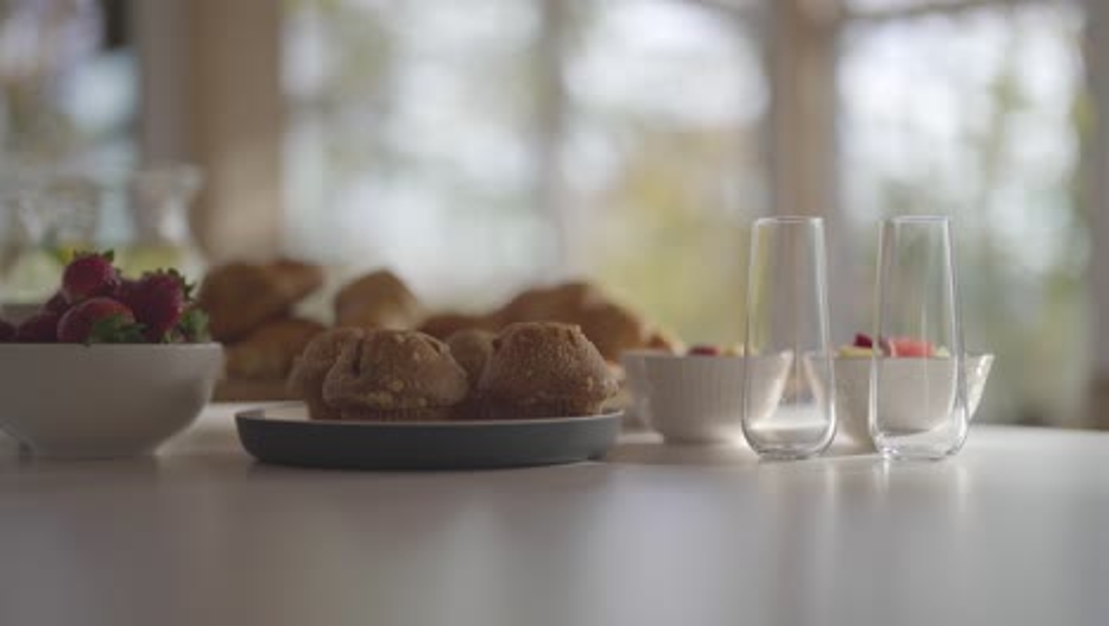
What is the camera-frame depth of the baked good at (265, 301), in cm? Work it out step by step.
Edge pixels: (208, 326), (322, 268)
Physical size across the line of sight ≈ 17.2 cm
Apparent size = √((322 − 208)² + (326 − 268)²) = 128 px
Focal length ≈ 1350 px
Depth = focal length × physical size / apparent size = 1350 × 17.2 / 128 = 181.4 cm
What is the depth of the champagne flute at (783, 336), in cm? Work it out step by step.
Edge pixels: (789, 216), (789, 458)
Physical size across the line of sight ≈ 18.2 cm
Apparent size = 458 − 216 = 242 px
Depth = focal length × physical size / apparent size = 1350 × 18.2 / 242 = 101.5 cm
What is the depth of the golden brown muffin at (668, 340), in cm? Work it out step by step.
Edge pixels: (645, 340), (686, 346)
Physical size across the line of sight ≈ 5.1 cm
Apparent size = √((686 − 645)² + (346 − 340)²) = 41 px
Depth = focal length × physical size / apparent size = 1350 × 5.1 / 41 = 167.9 cm
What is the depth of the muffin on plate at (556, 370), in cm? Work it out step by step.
Edge pixels: (477, 384), (618, 384)
Physical size across the line of sight ≈ 10.2 cm
Apparent size = 618 − 477 = 141 px
Depth = focal length × physical size / apparent size = 1350 × 10.2 / 141 = 97.7 cm
